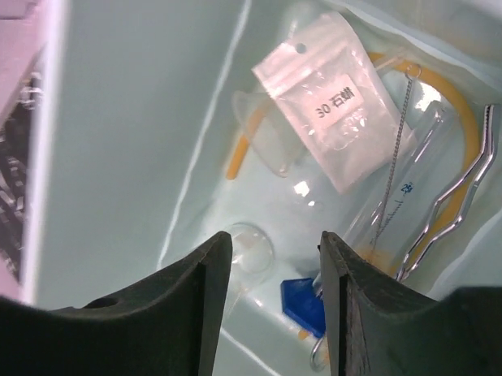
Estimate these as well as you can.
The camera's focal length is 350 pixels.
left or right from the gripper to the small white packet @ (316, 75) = right
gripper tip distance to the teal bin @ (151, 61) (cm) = 10.8
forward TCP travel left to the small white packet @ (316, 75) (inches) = 4.0
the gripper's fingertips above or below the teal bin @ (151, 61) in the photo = below
